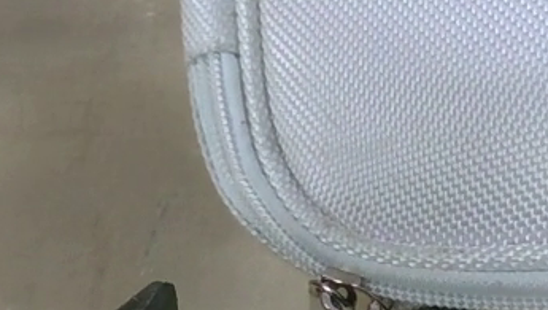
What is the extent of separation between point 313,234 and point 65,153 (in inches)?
5.60

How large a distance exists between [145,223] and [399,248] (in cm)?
12.9

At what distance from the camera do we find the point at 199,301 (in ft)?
0.739

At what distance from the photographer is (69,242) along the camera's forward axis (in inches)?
9.49

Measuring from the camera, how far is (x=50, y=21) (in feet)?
0.831

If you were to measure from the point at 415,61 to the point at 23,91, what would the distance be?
170 millimetres

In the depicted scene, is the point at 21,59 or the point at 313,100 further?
the point at 21,59

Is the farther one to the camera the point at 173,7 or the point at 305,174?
the point at 173,7

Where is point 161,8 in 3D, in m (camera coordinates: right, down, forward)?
(-0.038, -0.049, 0.242)

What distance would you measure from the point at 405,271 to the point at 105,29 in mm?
162

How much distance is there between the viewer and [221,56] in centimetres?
14.2

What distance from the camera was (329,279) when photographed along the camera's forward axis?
12.8 centimetres

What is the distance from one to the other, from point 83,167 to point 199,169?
4.3cm

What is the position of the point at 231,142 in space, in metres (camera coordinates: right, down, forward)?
(-0.008, -0.002, 0.137)

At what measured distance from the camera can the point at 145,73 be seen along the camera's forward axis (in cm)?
24.0

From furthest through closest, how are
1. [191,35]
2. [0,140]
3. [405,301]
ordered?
[0,140], [191,35], [405,301]

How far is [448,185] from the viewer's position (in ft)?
0.403

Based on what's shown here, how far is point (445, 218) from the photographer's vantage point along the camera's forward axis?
0.400 feet

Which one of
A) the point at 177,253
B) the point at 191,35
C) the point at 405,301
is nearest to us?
the point at 405,301

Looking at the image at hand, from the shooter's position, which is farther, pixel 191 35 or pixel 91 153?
pixel 91 153

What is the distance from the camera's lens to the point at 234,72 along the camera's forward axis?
141 millimetres

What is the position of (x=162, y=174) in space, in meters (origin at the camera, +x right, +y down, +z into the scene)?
(-0.037, 0.007, 0.234)

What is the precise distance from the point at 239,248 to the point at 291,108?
0.098 m
